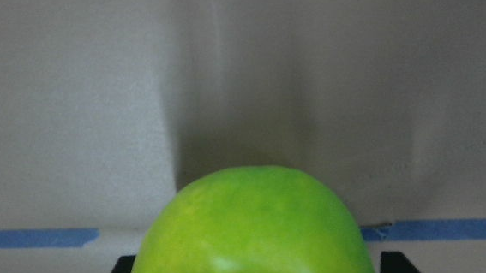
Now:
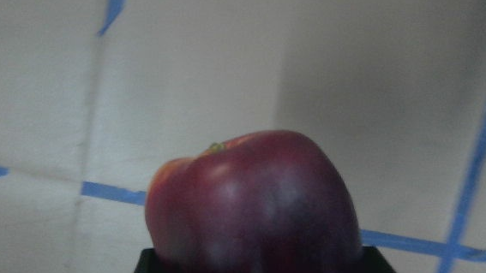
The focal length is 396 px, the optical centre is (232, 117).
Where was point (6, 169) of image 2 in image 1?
[96, 230]
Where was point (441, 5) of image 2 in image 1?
out of view
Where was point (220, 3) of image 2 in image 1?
out of view
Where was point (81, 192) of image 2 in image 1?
hidden
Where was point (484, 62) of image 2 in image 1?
out of view
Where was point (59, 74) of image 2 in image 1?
[133, 74]
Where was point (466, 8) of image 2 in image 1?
out of view
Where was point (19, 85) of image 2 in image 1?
[77, 106]
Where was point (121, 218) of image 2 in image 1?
hidden
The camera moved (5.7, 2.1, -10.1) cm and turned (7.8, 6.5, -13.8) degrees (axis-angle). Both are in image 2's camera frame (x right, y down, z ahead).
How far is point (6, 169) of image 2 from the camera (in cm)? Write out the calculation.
In image 1: (96, 230)
Lens distortion: small
Corrected for the turn = (96, 230) rotated by (-7.8, -6.5, 13.8) degrees = (3, 252)
Disparity in y = 252 - 169 = 83 px
Pixels from centre = 252 - 117 = 135 px
Depth = (focal length · move down - pixels from centre · move ahead) / disparity = (396 · 2.1 - 135 · (-10.1)) / 83 = (831.6 - (-1363.5)) / 83 = 2195.1 / 83 = 26.4 cm
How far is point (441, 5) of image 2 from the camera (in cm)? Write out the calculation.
In image 1: out of view, so can't triangulate
Estimated depth ≈ 23.2 cm
